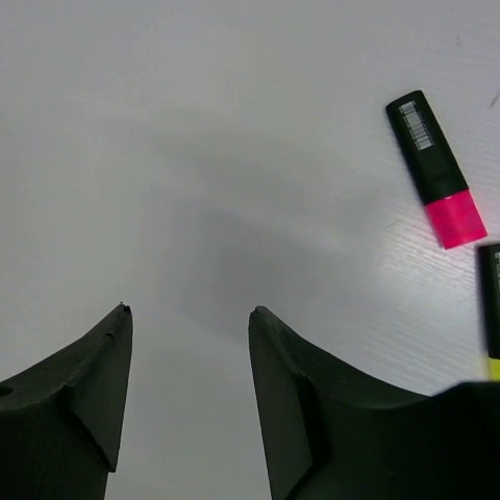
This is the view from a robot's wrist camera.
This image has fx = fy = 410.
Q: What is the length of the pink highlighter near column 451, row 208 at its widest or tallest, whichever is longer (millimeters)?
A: 104 mm.
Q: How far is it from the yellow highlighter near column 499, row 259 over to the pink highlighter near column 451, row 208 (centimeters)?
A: 4.3 cm.
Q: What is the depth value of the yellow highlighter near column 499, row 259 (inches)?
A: 10.1 in.
